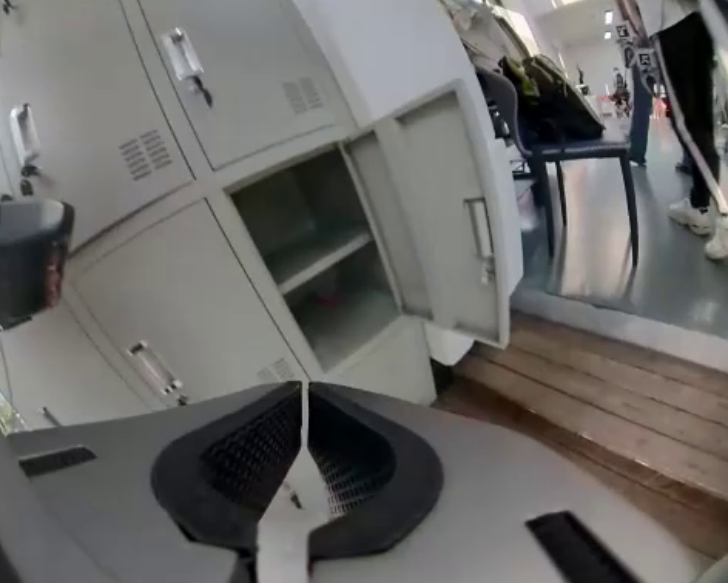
- Now determine: the open door located at (454, 210) or the spot at pixel (324, 367), which is farther from the camera?
- The spot at pixel (324, 367) is deeper.
- Now determine: the spot at pixel (372, 272) or the spot at pixel (232, 289), which is farther from the camera?
- The spot at pixel (372, 272) is deeper.
- Now determine: the spot at pixel (301, 357) or the spot at pixel (242, 141), which is farther from the camera?
- The spot at pixel (301, 357) is deeper.
- Now determine: the spot at pixel (400, 357) or the spot at pixel (341, 298), which is farther from the camera?
- The spot at pixel (341, 298) is deeper.
- how far the spot at pixel (372, 272) from the open door located at (454, 210)
- It's about 37.3 cm.
- How far are the spot at pixel (324, 367) and the spot at pixel (400, 357) from each other?
- Roughly 22.2 cm.
- In three-dimensional space, how far apart are the spot at pixel (242, 141) and the spot at pixel (341, 298)?
- Estimated: 55.9 cm.
